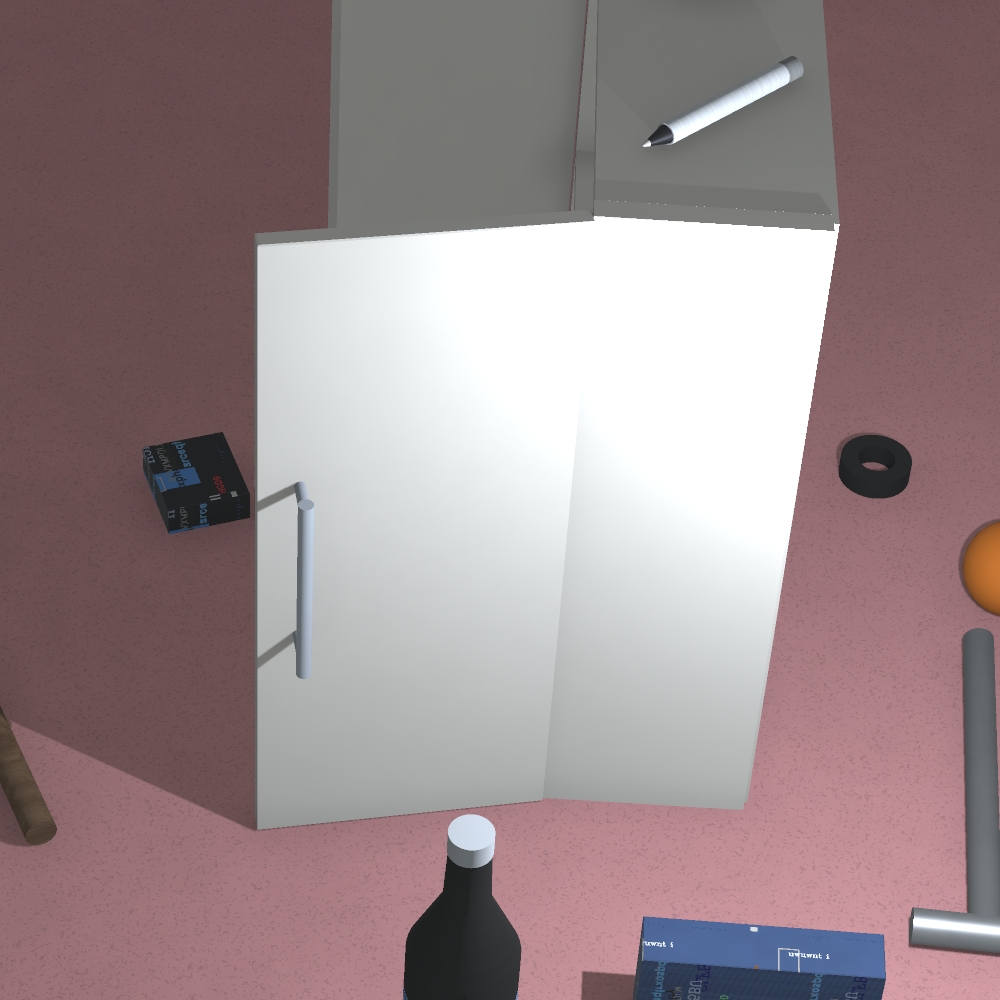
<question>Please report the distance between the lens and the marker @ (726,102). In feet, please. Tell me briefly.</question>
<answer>Somewhere near 7 feet.</answer>
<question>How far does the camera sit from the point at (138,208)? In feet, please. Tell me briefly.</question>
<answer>Approximately 9 feet.</answer>
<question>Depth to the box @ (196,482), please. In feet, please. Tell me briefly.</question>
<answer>8 feet or so.</answer>
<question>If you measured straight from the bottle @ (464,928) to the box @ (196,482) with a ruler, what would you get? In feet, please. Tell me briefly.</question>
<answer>~2 feet</answer>
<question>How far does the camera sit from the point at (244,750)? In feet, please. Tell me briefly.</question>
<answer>Roughly 8 feet.</answer>
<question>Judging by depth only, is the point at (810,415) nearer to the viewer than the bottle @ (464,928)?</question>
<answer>No</answer>
